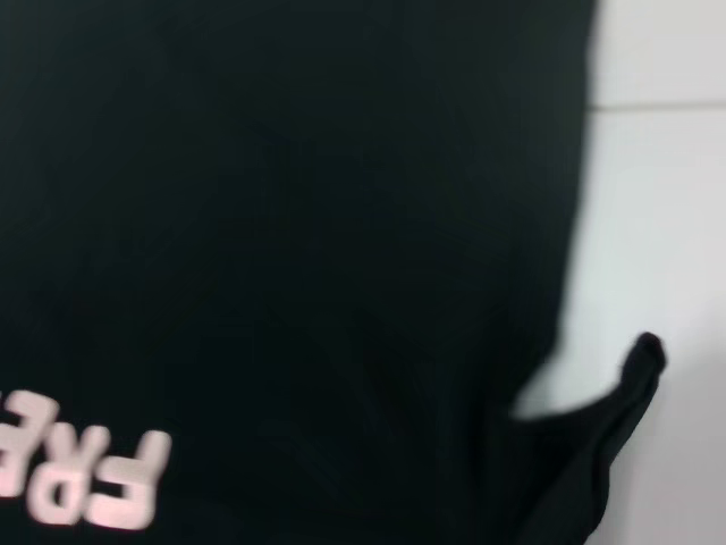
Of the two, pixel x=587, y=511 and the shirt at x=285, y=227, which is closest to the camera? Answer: Pixel x=587, y=511
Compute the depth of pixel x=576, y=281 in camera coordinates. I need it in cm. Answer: Roughly 30.4 cm
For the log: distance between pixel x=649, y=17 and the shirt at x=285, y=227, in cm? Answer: Roughly 21.4 cm
